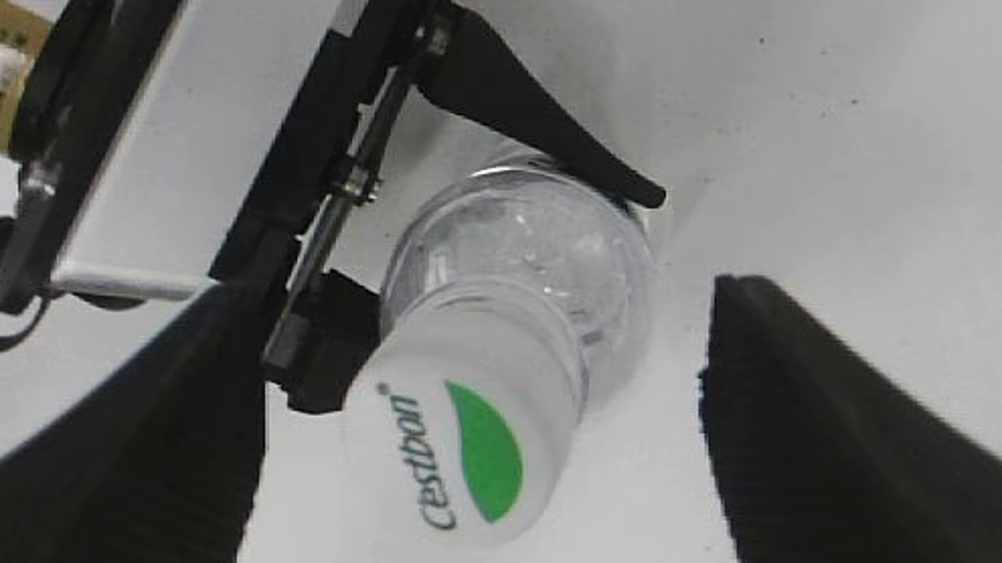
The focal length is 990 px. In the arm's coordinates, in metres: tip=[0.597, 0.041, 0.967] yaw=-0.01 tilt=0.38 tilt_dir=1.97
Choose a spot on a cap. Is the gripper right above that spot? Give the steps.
Cap: at (460, 454)
Spot straight below the gripper: (515, 304)
Gap right in the image: about -0.006 m
Gap up in the image: about -0.018 m
Image right, in the arm's axes = (cos(yaw), sin(yaw)) = (cos(-0.01), sin(-0.01)) = (1.000, -0.010)
Image up, in the arm's axes = (-sin(yaw), cos(yaw)) = (0.010, 1.000)
Move = gap right * image right + gap up * image up = -0.006 * (1.000, -0.010) + (-0.018) * (0.010, 1.000) = (-0.006, -0.018) m
Goal = tip + move = (0.597, 0.041) + (-0.006, -0.018) = (0.591, 0.023) m
Distance to move = sqrt((-0.006)^2 + (-0.018)^2) = 0.019 m
Lined up (within 0.02 m)? 0.019 < 0.02, so yes
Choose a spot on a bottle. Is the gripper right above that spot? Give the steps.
Bottle: at (537, 256)
Spot straight below the gripper: (515, 304)
Gap right in the image: about -0.001 m
Gap up in the image: about -0.002 m
Image right, in the arm's axes = (cos(yaw), sin(yaw)) = (cos(-0.01), sin(-0.01)) = (1.000, -0.010)
Image up, in the arm's axes = (-sin(yaw), cos(yaw)) = (0.010, 1.000)
Move = gap right * image right + gap up * image up = -0.001 * (1.000, -0.010) + (-0.002) * (0.010, 1.000) = (-0.001, -0.002) m
Goal = tip + move = (0.597, 0.041) + (-0.001, -0.002) = (0.596, 0.039) m
Distance to move = sqrt((-0.001)^2 + (-0.002)^2) = 0.002 m
Lined up (within 0.02 m)? 0.002 < 0.02, so yes
